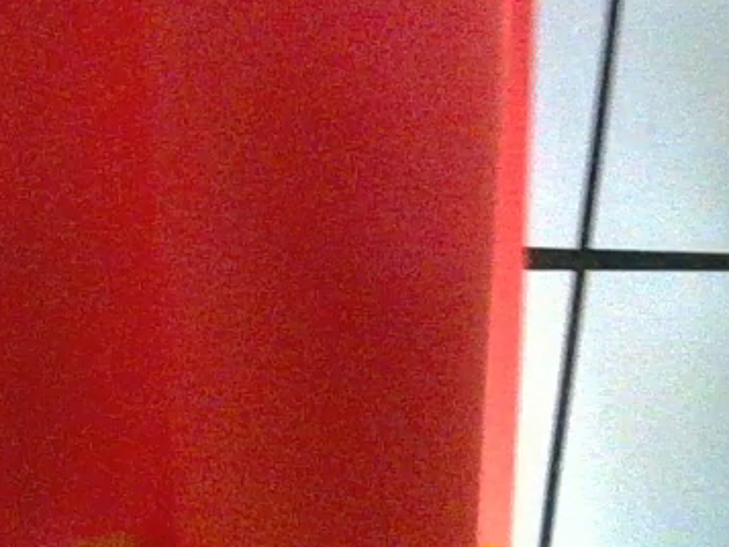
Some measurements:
How far is the spot at x=99, y=425 away from the sheet at x=90, y=192, in mm? No need to be exact. Digits only.
28
So how far is the spot at x=505, y=415 from the spot at x=701, y=388, in mm? No need to be exact. Digits only.
65
Find the distance between the sheet at x=90, y=192 and the camera. Give it in mm. No need to be exact. Digits only.
90
How far is it from the spot at x=66, y=282 over to the spot at x=31, y=15, in mm? No need to be exact. Digits only.
30
What's the depth to the spot at x=66, y=282, in mm? No need to be exact. Digits only.
90
Report the point-to-point distance between the spot at x=666, y=96 and the spot at x=560, y=513. Give it in mm. No need to be exact. Digits only.
83
